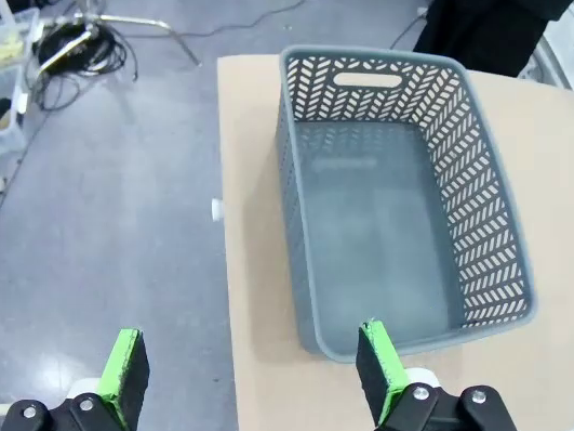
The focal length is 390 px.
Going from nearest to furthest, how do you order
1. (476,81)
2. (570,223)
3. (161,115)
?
(570,223) < (476,81) < (161,115)

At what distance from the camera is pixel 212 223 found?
1320 millimetres

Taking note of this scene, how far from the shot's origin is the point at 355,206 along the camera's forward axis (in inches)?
18.05

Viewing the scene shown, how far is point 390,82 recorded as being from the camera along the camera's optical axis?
53.3cm

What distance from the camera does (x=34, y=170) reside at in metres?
1.316

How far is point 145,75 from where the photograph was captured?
153.5 centimetres

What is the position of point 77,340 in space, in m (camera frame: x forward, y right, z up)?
(1.114, -0.689, -0.410)

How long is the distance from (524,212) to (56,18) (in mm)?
2114

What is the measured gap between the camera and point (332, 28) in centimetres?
177.2

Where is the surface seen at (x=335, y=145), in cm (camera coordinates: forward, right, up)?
(48.5, 6.1, 8.8)

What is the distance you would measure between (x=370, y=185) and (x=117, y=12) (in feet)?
6.019

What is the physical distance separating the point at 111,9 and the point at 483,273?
204.5 centimetres

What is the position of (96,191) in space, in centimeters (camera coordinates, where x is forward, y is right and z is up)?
(131.6, -69.6, 9.2)

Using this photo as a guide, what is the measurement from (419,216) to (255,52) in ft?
4.648

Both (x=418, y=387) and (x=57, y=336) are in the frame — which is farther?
(x=57, y=336)

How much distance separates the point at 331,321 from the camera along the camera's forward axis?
0.405m

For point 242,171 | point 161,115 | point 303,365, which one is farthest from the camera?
point 161,115

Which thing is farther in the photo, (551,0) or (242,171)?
(551,0)

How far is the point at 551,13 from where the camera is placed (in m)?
0.611

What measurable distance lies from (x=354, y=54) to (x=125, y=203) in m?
1.130

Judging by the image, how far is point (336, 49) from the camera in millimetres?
385

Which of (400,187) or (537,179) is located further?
(537,179)

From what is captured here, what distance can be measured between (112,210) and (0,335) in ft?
2.067
